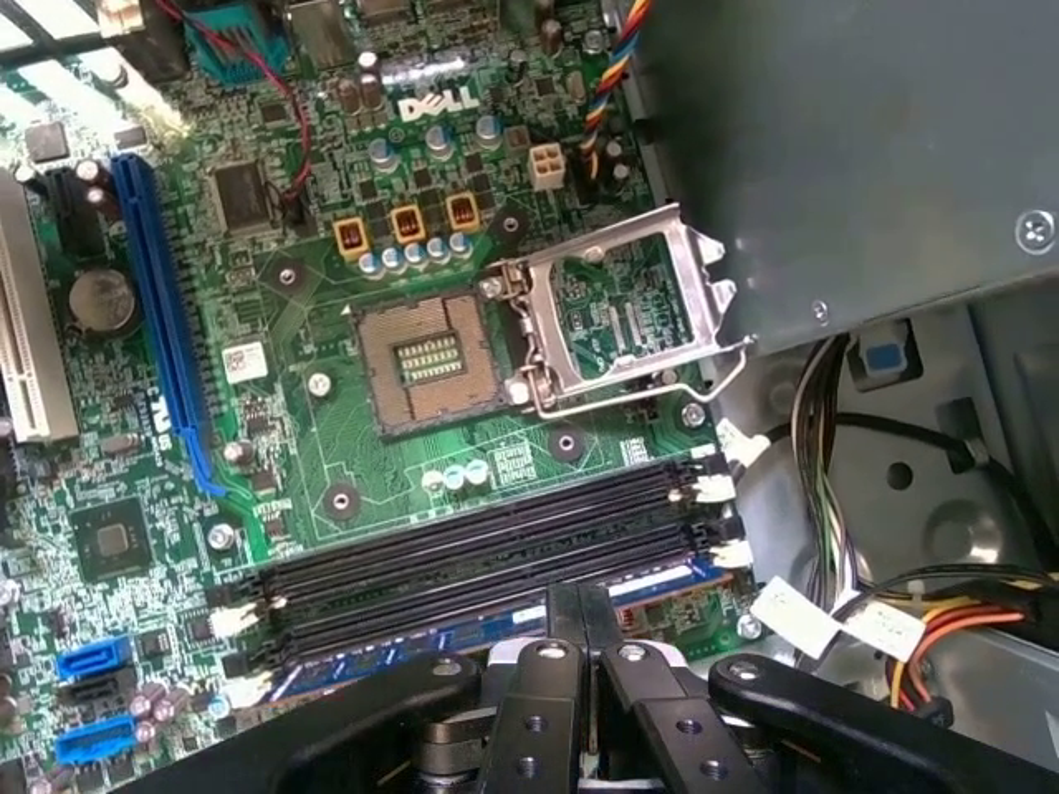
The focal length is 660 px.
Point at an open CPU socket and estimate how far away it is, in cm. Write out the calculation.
Location: (422, 354)
Opposite edges: (367, 377), (489, 345)
Apparent span = sqrt((489 - 367)^2 + (377 - 345)^2) = 126 px
Actual span: about 4.1 cm
Depth = focal length * actual span / apparent span = 660 * 4.1 / 126 = 21.5 cm
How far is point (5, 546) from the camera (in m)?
0.202
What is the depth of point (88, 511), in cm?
20.4
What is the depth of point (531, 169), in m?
0.214
